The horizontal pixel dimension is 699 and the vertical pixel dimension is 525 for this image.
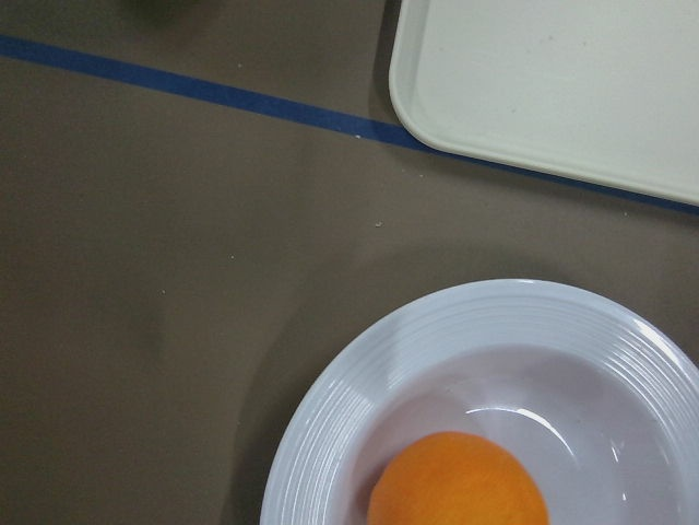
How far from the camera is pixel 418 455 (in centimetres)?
21.1

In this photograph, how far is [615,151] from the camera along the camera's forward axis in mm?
265

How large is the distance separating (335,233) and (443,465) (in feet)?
0.383

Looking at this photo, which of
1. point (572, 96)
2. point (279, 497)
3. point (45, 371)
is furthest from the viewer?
point (572, 96)

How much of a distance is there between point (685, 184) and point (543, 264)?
0.291 feet

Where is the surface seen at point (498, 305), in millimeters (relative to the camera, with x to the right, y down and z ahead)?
(65, 18, 222)

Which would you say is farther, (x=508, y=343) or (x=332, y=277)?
(x=332, y=277)

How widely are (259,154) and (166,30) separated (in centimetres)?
7.7

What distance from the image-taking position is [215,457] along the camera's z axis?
24.0cm

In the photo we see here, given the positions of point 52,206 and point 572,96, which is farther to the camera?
point 572,96

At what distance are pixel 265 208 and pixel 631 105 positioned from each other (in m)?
0.199

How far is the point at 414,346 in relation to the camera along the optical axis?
0.715ft

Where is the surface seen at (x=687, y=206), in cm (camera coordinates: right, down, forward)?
(18.1, -3.1, 27.0)

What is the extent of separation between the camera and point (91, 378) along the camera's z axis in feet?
0.784

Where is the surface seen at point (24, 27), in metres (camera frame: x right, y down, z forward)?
(-0.158, -0.115, 0.244)

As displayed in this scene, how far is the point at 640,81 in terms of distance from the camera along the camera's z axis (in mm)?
269

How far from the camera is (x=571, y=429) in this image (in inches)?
9.81

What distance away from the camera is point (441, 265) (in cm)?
25.6

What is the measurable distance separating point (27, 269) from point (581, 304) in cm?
25.6

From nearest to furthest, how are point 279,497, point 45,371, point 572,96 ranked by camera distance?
point 279,497 < point 45,371 < point 572,96

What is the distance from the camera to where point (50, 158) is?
0.796ft

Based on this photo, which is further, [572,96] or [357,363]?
[572,96]

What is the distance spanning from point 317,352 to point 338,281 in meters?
0.036
